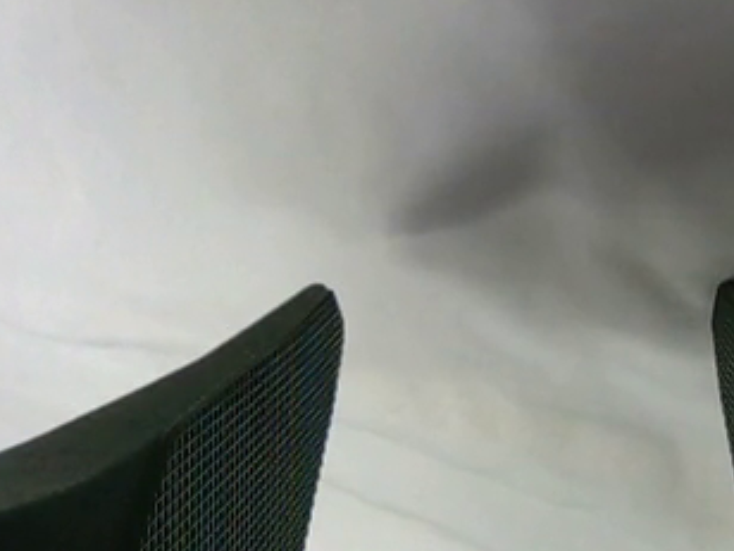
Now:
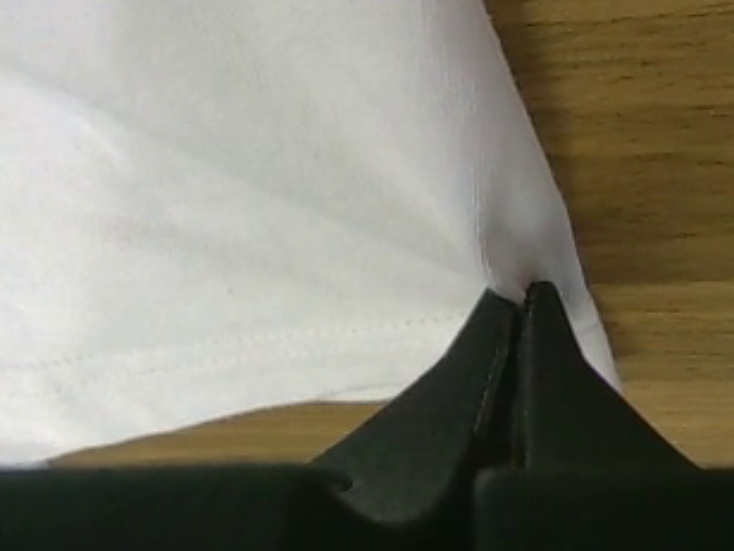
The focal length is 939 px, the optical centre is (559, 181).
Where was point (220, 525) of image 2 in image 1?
on the gripper
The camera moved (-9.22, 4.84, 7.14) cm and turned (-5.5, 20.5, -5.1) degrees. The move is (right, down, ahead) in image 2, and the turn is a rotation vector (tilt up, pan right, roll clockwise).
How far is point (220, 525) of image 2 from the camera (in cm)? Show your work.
In image 1: it moves with the camera, so can't triangulate
Depth by eye ≈ 3.3 cm
